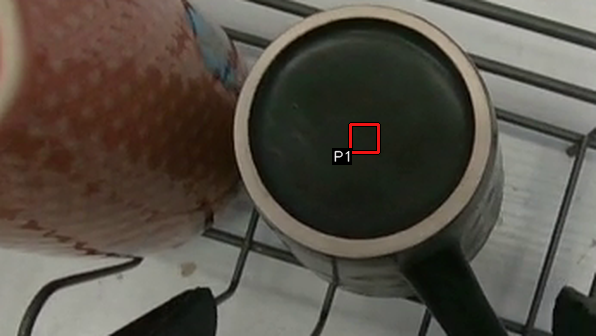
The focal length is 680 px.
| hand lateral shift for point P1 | 3 millimeters to the left |
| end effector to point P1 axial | 12 millimeters |
